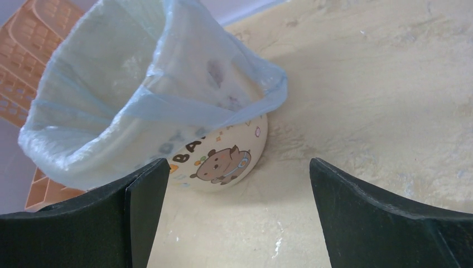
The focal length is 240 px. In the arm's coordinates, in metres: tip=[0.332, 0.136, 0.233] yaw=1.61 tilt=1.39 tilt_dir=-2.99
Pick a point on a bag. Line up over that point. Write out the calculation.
Bag: at (111, 128)
Where the gripper would land: (325, 212)
Error right in the image ~ -0.111 m
Error up in the image ~ 0.045 m
Image right, in the arm's axes = (cos(yaw), sin(yaw)) = (cos(1.61), sin(1.61)) = (-0.039, 0.999)
Image up, in the arm's axes = (-sin(yaw), cos(yaw)) = (-0.999, -0.039)
Move = error right * image right + error up * image up = -0.111 * (-0.039, 0.999) + 0.045 * (-0.999, -0.039) = (-0.041, -0.113) m
New position = tip + move = (0.332, 0.136) + (-0.041, -0.113) = (0.291, 0.023) m
Length of the move = sqrt((-0.041)**2 + (-0.113)**2) = 0.120 m
Lined up before the move (within 0.02 m)? 0.120 >= 0.02, so no
